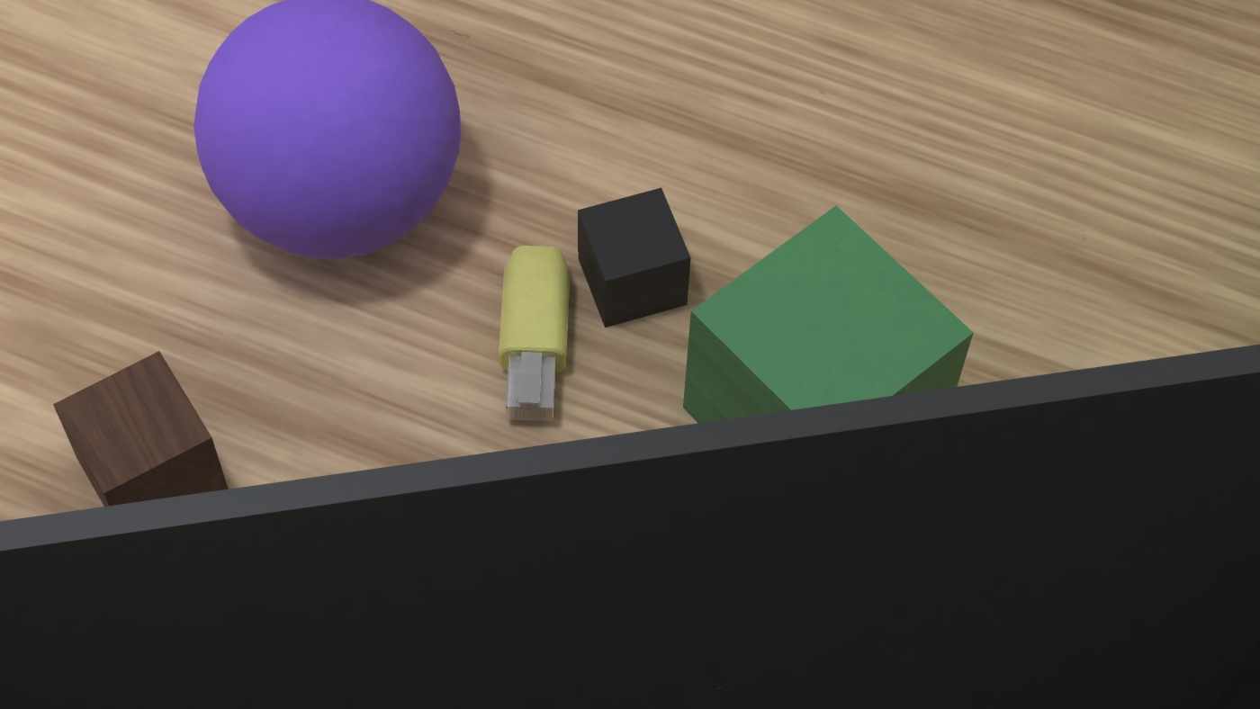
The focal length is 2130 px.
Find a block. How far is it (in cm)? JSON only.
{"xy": [140, 436], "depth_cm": 49.8}
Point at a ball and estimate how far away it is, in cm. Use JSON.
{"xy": [327, 126], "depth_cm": 50.5}
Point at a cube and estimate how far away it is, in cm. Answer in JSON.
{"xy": [819, 329], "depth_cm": 49.5}
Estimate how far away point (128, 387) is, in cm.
50.5
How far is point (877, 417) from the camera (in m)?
0.342
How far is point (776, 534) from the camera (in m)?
0.371
